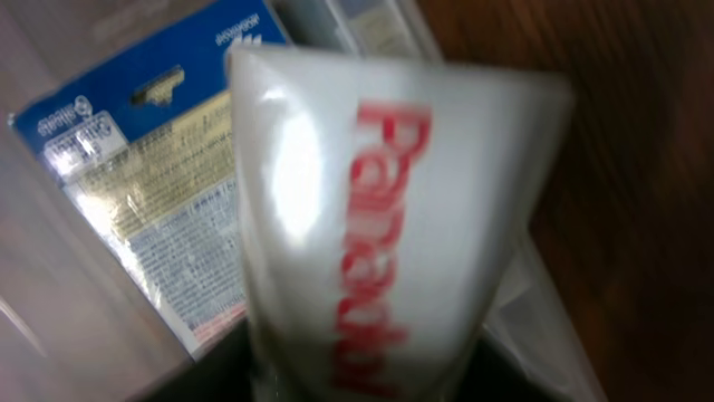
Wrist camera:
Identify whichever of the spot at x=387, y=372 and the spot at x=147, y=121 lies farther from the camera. The spot at x=147, y=121.
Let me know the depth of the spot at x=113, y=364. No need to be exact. It's roughly 192 mm from the lens.
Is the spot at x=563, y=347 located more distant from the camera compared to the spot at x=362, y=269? Yes
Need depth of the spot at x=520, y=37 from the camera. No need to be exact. That's 168 mm.
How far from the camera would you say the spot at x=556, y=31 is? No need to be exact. 169 mm or so.
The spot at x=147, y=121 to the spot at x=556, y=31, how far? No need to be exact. roughly 183 mm
